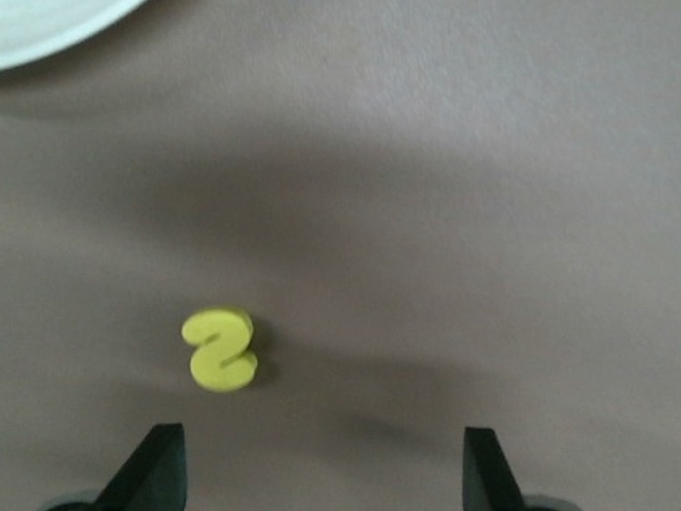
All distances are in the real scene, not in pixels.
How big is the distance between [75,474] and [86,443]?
0.038ft

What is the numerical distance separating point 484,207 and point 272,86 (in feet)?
0.240

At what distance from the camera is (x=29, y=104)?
0.186 m

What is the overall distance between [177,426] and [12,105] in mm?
107

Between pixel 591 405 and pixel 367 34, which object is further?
pixel 591 405

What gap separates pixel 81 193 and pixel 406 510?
0.144 metres

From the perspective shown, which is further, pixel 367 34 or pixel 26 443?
pixel 26 443

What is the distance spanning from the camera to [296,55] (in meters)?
0.181

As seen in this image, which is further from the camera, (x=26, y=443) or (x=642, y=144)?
(x=26, y=443)

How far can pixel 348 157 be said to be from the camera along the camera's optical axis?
18.7 centimetres

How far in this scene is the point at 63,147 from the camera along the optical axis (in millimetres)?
189

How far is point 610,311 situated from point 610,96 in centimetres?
6.6

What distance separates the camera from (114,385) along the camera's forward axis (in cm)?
20.3

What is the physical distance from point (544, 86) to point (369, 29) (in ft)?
0.178

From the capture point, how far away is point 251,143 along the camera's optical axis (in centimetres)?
18.7

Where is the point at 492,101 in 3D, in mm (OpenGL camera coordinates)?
(45, 46, -182)

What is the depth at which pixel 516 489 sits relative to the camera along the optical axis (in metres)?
0.124

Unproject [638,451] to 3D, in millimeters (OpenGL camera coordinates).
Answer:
(98, -64, -203)

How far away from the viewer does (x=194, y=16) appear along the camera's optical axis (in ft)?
0.591

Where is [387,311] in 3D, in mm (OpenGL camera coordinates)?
(15, -17, -196)

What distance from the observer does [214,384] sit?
192 millimetres
